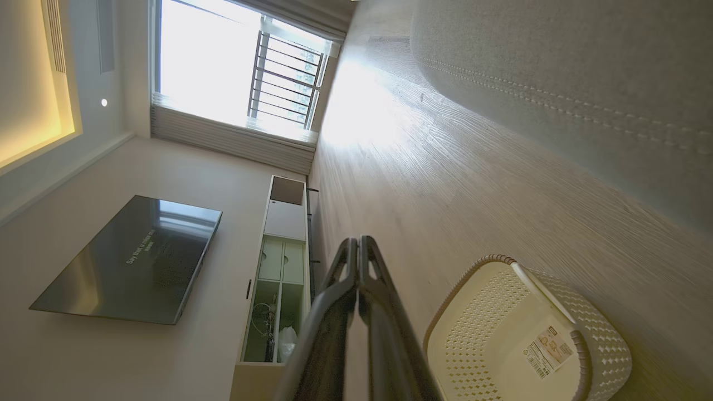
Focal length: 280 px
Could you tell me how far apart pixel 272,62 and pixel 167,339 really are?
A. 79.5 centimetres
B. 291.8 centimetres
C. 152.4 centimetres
B
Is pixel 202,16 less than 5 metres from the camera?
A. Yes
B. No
A
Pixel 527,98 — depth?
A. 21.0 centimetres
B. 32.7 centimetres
A
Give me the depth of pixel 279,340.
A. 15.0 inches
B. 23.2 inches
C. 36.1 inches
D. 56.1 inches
D
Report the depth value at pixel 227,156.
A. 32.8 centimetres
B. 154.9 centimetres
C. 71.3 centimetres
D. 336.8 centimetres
D
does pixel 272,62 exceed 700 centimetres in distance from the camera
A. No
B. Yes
A
